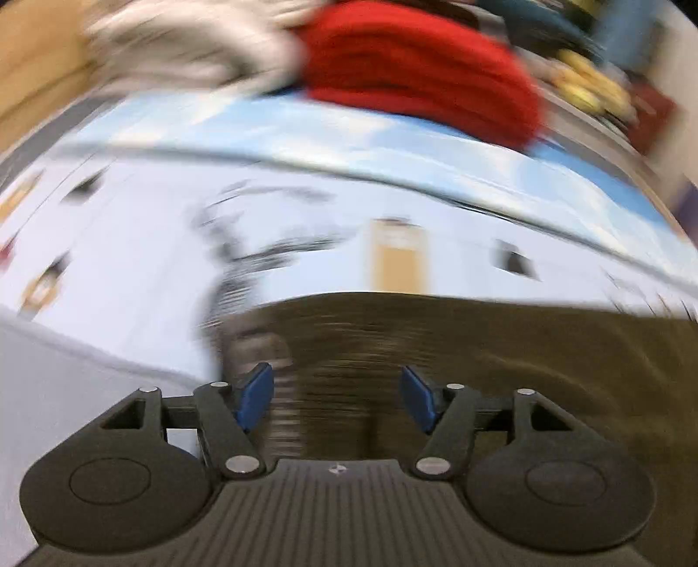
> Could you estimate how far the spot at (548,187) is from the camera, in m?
About 0.541 meters
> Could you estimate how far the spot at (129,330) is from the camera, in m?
About 0.234 meters
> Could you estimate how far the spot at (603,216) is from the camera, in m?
About 0.543 meters
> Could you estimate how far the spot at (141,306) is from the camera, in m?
About 0.251 meters
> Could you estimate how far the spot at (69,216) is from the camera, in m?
About 0.301 meters
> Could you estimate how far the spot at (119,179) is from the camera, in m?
About 0.357 meters
